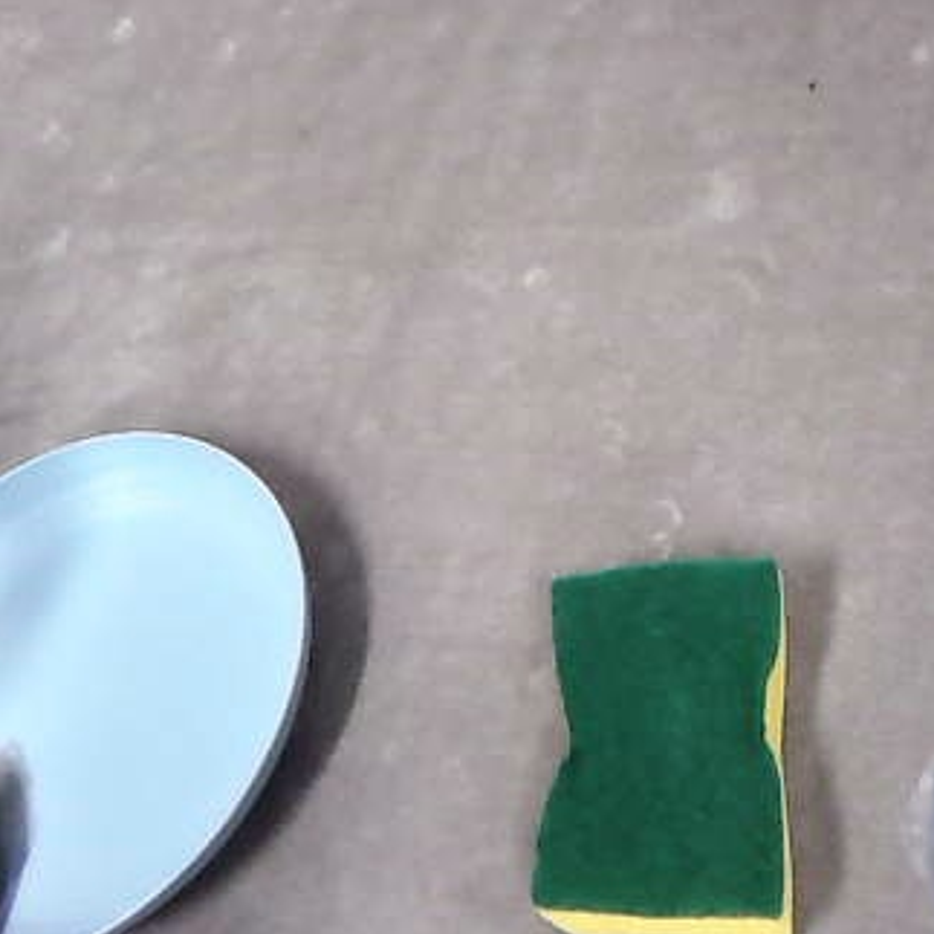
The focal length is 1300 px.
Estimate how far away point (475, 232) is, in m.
0.505
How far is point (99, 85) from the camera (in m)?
0.643
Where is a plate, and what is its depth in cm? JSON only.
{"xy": [67, 692], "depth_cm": 46.6}
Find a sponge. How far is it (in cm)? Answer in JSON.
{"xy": [669, 750], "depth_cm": 34.7}
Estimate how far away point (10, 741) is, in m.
0.465
